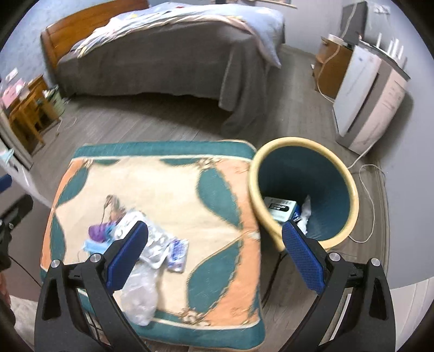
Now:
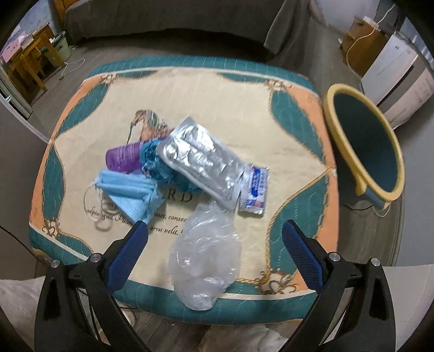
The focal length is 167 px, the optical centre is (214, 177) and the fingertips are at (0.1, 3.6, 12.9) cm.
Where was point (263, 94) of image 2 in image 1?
[193, 174]
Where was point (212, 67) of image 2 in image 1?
[157, 154]
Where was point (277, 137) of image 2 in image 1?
[199, 213]
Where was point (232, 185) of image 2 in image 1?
[157, 253]
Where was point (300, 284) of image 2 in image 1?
[215, 320]
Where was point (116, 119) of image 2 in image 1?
[95, 199]
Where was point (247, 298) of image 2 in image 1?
[174, 324]
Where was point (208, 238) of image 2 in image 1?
[135, 284]
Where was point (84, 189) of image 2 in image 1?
[77, 249]
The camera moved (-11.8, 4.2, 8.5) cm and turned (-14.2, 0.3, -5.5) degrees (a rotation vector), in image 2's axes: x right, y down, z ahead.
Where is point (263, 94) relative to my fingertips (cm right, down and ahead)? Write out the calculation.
In image 1: (193, 174)
Lens distortion: too large to triangulate
Depth ~ 23.5 cm
Right of the camera ~ 7.7 cm
Down from the camera ~ -13.2 cm
From the fingertips = (right, down, depth) - fingertips = (7.7, -13.2, 23.5) - (0.1, 3.6, 12.9) = (7.6, -16.8, 10.6) cm
Between the fingers? no
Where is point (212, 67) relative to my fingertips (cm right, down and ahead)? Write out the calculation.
In image 1: (157, 154)
Lens distortion: too large to triangulate
Depth ~ 24.8 cm
Right of the camera ~ -0.4 cm
Down from the camera ~ -19.2 cm
From the fingertips = (right, down, depth) - fingertips = (-0.4, -19.2, 24.8) - (0.1, 3.6, 12.9) = (-0.5, -22.8, 11.9) cm
Between the fingers? no
